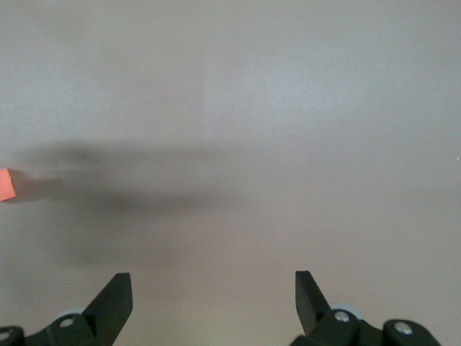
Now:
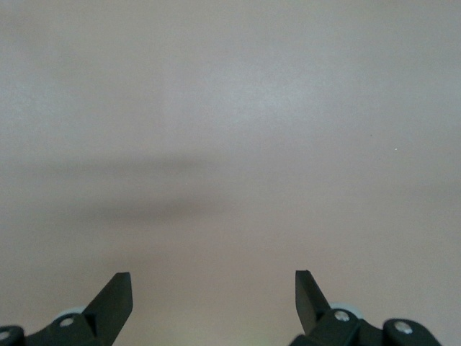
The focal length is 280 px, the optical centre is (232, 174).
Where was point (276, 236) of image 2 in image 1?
[316, 247]
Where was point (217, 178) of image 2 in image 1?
[257, 183]
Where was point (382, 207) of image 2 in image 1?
[436, 221]
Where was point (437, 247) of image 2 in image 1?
out of view
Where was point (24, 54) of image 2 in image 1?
[67, 52]
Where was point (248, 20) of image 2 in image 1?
[297, 15]
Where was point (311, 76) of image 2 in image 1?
[364, 76]
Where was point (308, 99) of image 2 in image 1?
[359, 101]
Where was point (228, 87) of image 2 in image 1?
[272, 87]
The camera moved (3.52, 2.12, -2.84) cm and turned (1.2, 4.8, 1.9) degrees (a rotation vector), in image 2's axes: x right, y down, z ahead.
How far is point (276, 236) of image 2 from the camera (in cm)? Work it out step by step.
Match in image 1: (316, 247)
Lens distortion: small
Corrected for the turn = (316, 247) rotated by (-1.2, -4.8, -1.9) degrees = (294, 249)
Parallax in x = 294 - 276 = 18 px
Pixels from centre = 294 - 232 = 62 px
Depth = (focal length × move right - pixels from centre × move ahead) / parallax = (280 × 3.52 - 62 × (-2.84)) / 18 = (985.6 - (-176.08)) / 18 = 1161.68 / 18 = 64.5 cm
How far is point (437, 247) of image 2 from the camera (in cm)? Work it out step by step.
Match in image 1: out of view, so can't triangulate
Depth ≈ 65.7 cm
